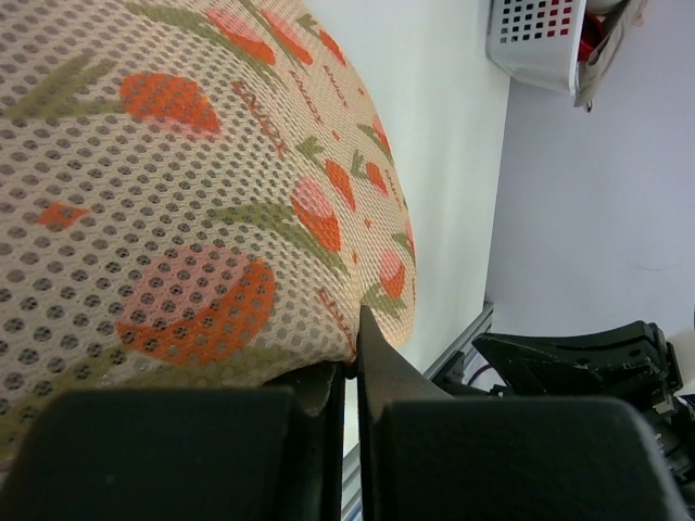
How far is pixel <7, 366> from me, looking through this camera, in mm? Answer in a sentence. The camera sees pixel <7, 366> at a depth of 63 millimetres.
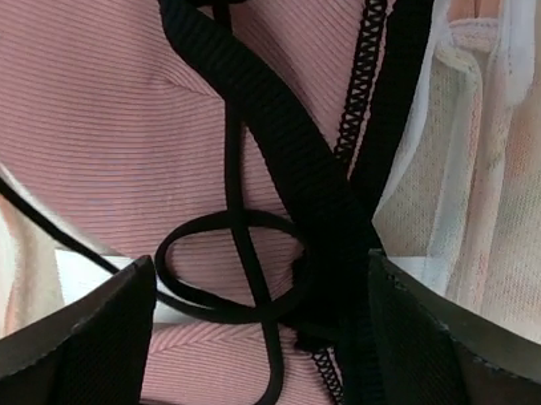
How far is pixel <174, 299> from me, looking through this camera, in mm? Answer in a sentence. The camera sees pixel <174, 299> at a depth of 162 millimetres.
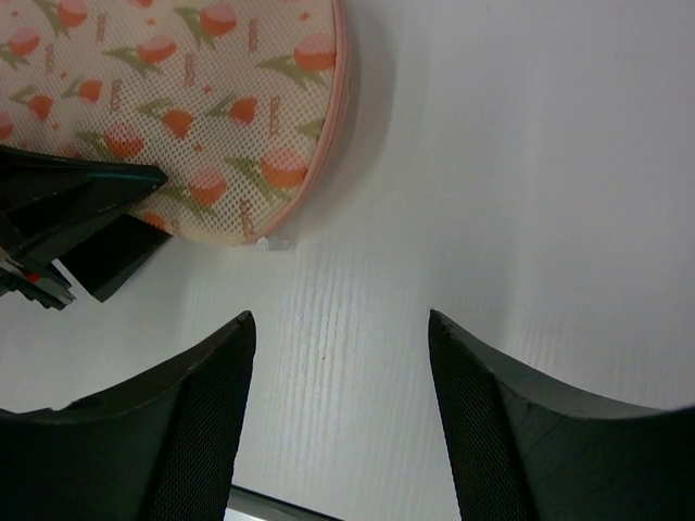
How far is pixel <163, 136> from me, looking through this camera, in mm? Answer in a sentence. The camera sees pixel <163, 136> at a depth of 262 millimetres.
